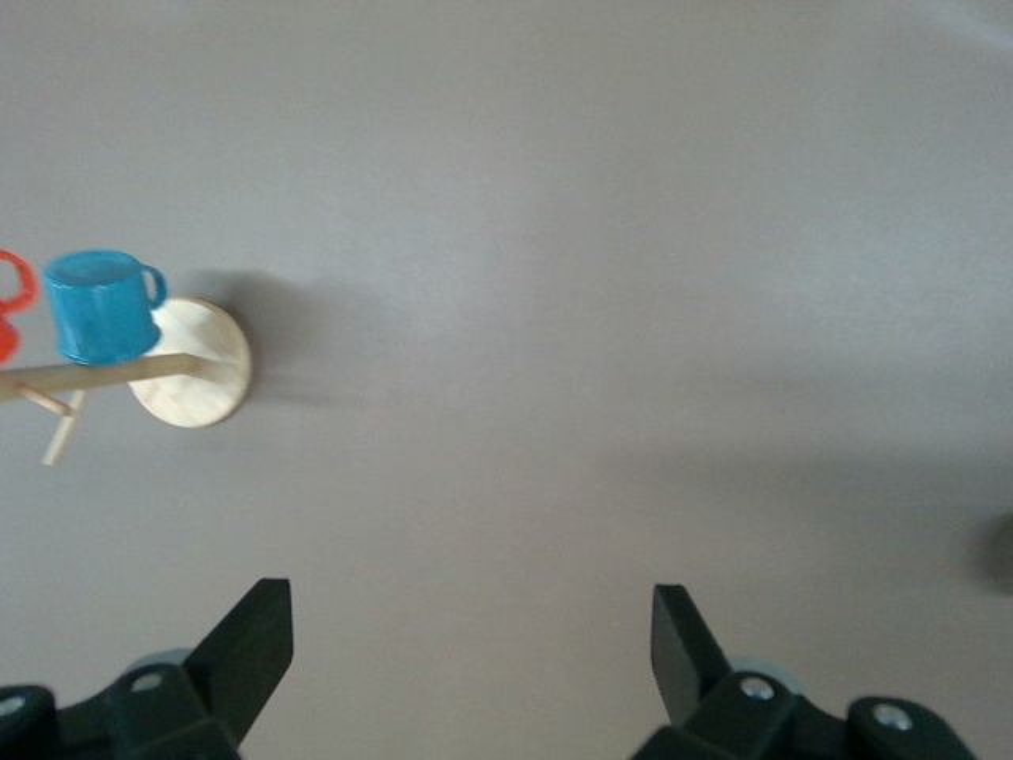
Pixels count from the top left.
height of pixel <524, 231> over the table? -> It's 0.0 centimeters up.
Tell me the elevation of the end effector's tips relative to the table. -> The drop is 42.9 centimeters.
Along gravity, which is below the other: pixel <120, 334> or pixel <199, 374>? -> Pixel <199, 374> is lower.
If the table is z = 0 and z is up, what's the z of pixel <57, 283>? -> It's 16.5 centimeters up.
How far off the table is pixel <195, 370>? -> Its height is 1.9 centimeters.
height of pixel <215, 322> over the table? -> Its height is 1.5 centimeters.
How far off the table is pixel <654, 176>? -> Its height is 0.0 centimeters.
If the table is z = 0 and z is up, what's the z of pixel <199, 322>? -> Its height is 1.6 centimeters.
